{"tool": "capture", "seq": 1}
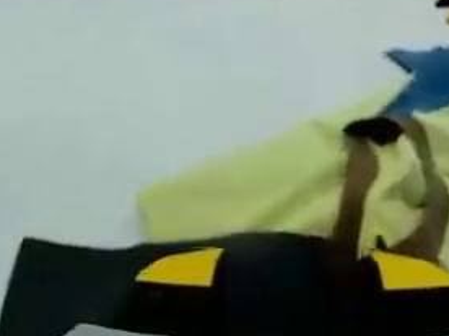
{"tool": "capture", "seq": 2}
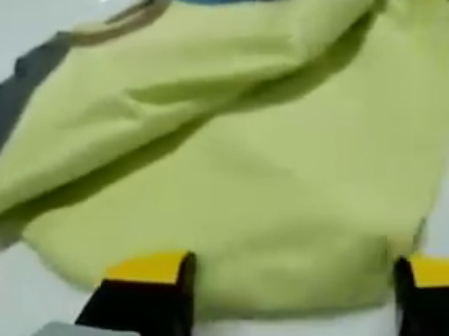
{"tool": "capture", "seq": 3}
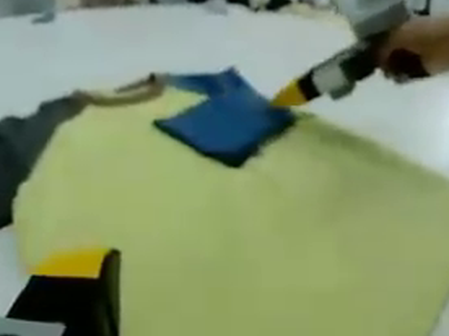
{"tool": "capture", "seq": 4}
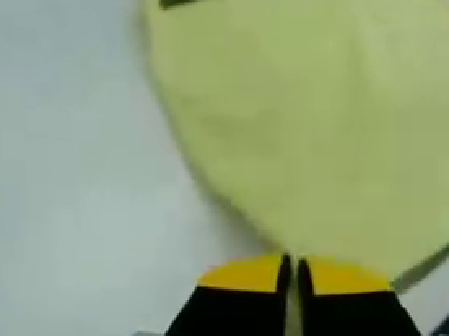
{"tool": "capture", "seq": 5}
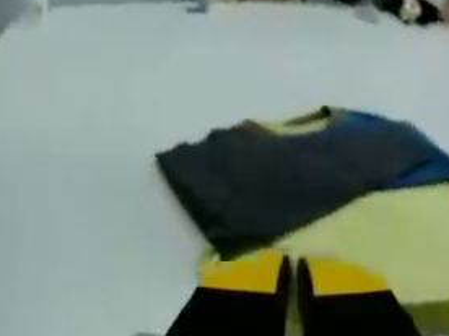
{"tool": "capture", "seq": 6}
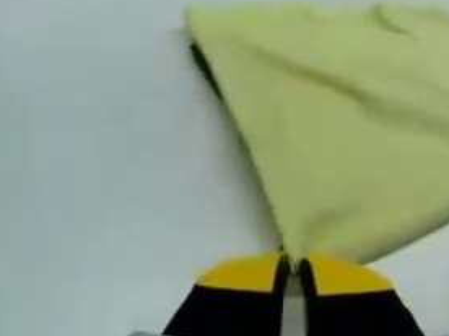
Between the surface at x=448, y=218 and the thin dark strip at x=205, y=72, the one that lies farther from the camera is the thin dark strip at x=205, y=72.
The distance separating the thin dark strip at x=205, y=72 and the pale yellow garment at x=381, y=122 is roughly 11.6 cm.
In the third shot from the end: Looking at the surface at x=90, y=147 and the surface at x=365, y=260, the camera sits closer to the surface at x=365, y=260.
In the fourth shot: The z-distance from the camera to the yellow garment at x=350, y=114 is 21.9 cm.
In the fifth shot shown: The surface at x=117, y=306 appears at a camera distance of 23.7 cm.
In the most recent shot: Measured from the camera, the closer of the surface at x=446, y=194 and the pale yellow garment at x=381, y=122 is the surface at x=446, y=194.
